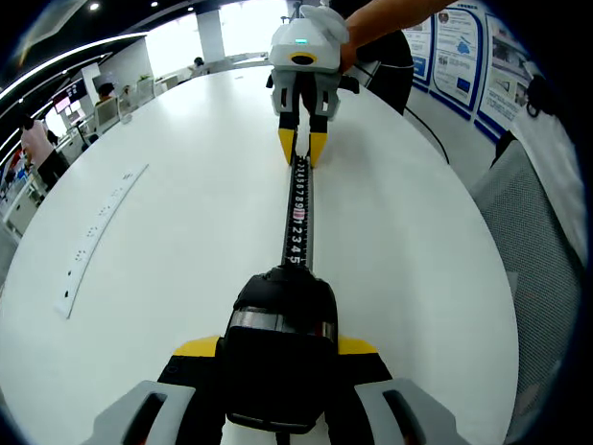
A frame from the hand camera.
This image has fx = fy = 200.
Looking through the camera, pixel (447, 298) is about 15.0 cm away.
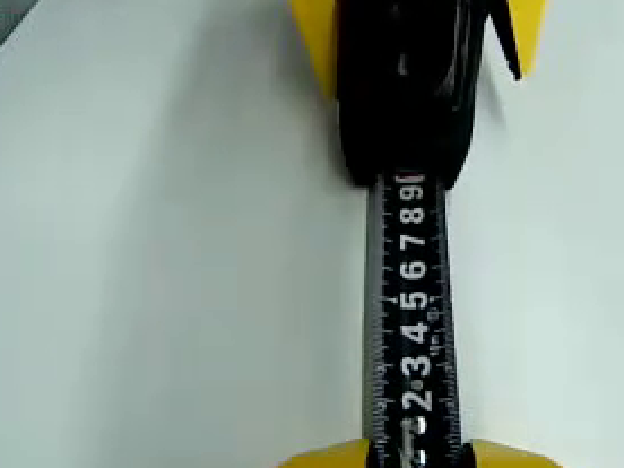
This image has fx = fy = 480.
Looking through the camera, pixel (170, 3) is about 27.6 cm away.
